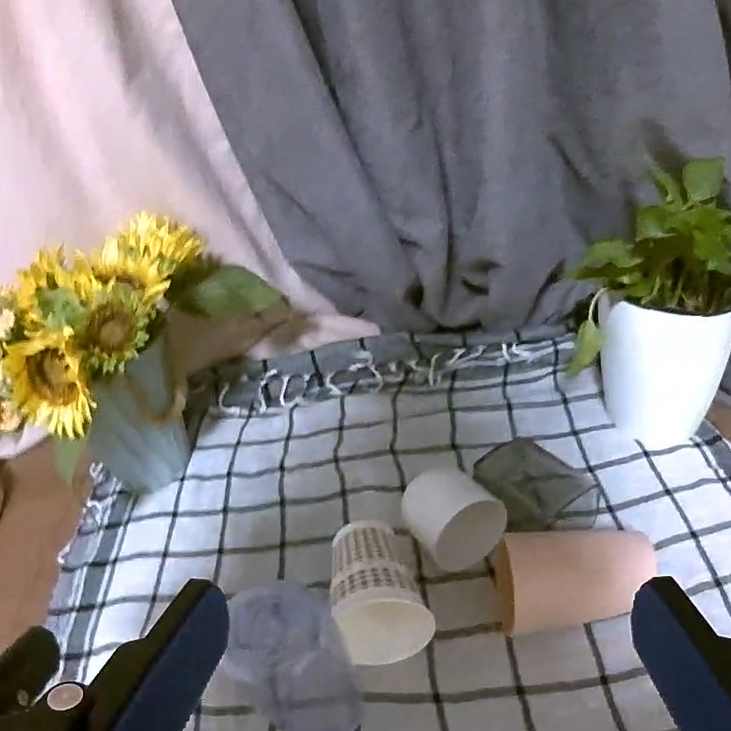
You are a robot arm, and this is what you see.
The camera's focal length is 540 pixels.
> Going from the top of the image toward the bottom, which do you get to later: the white potted plant @ (671,292) or the white cup @ (453,514)? Format: JSON
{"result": "the white cup"}
> If the image were rotated 180 degrees, which side of the white cup @ (453,514) would the white potted plant @ (671,292) be on, right or left? Format: JSON
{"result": "left"}
> With a dark bar growing down from the image's top, would the tan cup @ (554,581) stay uncovered longer than the white potted plant @ (671,292)? Format: JSON
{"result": "yes"}
> To move the tan cup @ (554,581) farther from the frame's centre, would a left or right pan of the camera help? Format: JSON
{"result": "left"}
> If the two objects switched spots, which would shift right in the camera's view, the white potted plant @ (671,292) or the tan cup @ (554,581)? Format: JSON
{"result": "the tan cup"}
